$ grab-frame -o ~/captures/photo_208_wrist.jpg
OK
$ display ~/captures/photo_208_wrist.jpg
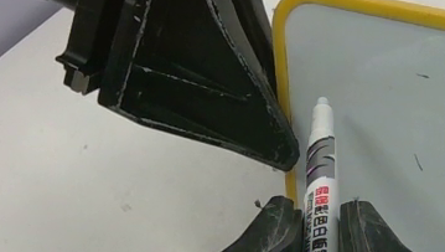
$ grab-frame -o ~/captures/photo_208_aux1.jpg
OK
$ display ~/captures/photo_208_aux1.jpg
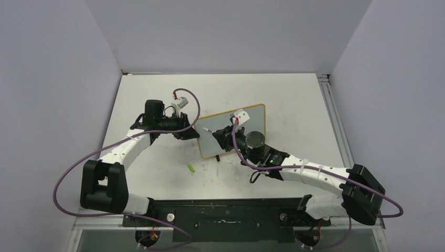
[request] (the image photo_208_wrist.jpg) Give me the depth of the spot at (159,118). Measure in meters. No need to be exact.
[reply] approximately 0.25 metres
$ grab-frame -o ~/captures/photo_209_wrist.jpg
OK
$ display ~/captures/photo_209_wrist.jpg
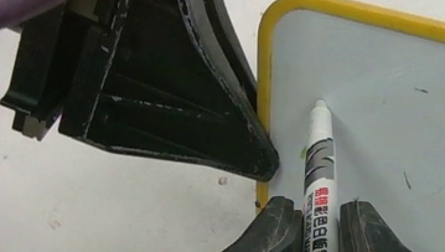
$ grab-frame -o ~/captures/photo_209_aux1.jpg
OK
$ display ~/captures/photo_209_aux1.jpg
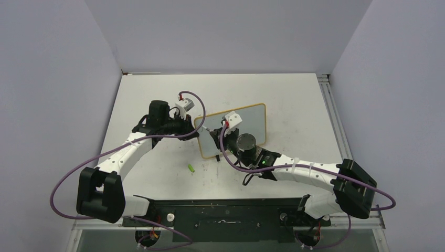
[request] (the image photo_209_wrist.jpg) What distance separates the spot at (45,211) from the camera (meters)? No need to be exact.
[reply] approximately 0.43 metres
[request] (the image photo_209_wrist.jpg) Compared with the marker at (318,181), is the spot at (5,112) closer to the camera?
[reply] nope
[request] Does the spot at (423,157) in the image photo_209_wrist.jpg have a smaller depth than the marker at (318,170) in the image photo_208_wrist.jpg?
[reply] nope
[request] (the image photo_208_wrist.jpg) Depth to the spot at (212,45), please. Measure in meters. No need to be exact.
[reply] approximately 0.23 metres
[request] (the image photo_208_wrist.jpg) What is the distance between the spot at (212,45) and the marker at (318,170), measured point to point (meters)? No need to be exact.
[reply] approximately 0.09 metres
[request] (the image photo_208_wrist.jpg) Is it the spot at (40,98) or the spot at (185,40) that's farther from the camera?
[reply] the spot at (40,98)
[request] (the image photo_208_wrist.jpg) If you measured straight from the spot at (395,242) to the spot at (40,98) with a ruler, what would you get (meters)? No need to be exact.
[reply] approximately 0.53 metres
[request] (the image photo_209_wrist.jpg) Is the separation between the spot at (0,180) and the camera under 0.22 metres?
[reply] nope
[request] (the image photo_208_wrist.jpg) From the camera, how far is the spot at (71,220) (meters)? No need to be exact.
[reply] approximately 0.47 metres
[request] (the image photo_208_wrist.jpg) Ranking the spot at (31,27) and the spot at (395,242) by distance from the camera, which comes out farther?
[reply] the spot at (31,27)
